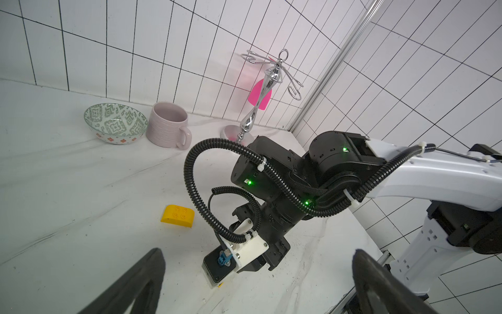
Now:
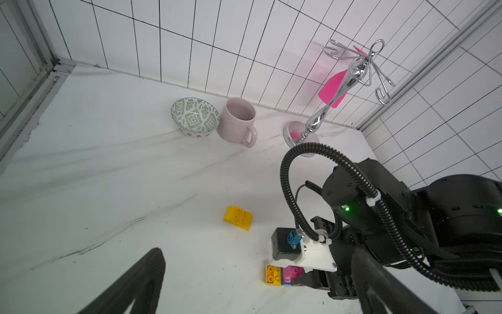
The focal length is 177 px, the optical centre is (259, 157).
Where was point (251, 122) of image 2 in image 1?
[184, 123]
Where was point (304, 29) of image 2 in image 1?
[225, 41]
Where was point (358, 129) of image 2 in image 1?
[289, 130]
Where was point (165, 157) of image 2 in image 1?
[80, 167]
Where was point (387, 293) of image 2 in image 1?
on the gripper
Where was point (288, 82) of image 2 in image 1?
[219, 90]
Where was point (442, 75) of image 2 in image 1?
[337, 81]
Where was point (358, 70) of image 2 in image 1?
[272, 73]
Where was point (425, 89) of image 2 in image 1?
[329, 93]
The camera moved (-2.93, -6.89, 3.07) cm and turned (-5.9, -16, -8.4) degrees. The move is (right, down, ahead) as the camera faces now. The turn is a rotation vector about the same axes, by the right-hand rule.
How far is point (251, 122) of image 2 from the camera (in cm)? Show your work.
Same point in image 1: (184, 123)
Lens distortion: small
Without the rotation = (184, 123) rotated by (5.9, 16, 8.4) degrees = (243, 100)
Disparity in y = 100 - 122 = -22 px
Pixels from centre = 100 - 157 = -57 px
Depth = (focal length × move down - pixels from centre × move ahead) / disparity = (177 × (-6.89) - (-57) × 3.07) / (-22) = (-1219.53 - (-174.99)) / (-22) = -1044.54 / (-22) = 47.5 cm
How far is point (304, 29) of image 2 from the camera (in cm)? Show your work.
Same point in image 1: (225, 41)
Lens distortion: small, but non-square pixels can throw off triangulation
Depth by eye ≈ 52.5 cm
